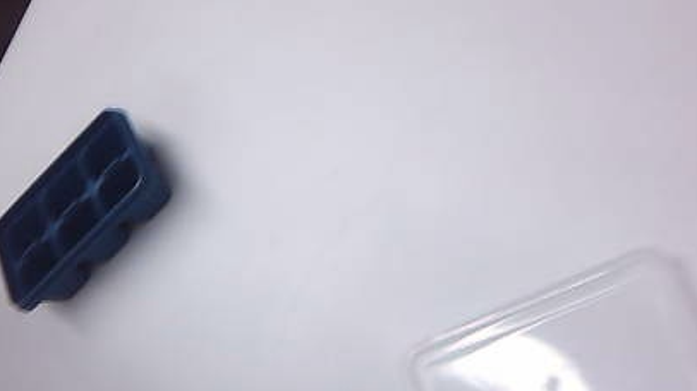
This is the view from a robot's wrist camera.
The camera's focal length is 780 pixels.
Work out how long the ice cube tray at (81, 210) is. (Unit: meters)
Approximately 0.12 meters
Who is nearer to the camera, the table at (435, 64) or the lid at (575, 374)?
The lid
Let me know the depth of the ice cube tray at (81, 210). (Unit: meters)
Approximately 0.44 meters
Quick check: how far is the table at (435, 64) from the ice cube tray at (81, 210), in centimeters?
Approximately 21 centimeters
